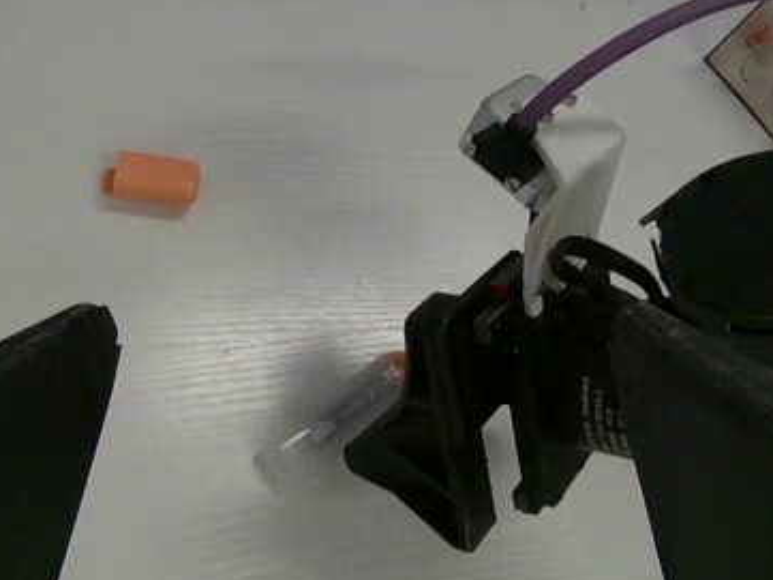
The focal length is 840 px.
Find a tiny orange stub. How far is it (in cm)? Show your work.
Position in the image: (142, 178)
Endpoints: (108, 172), (197, 186)
Size in the image = √((197 − 108)² + (186 − 172)²) = 90 px
Physical size ≈ 4.1 cm
Depth = focal length × physical size ÷ size in the image = 840 × 4.1 ÷ 90 = 38.3 cm
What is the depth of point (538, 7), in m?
0.565
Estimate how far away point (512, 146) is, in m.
0.282
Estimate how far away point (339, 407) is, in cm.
39.7
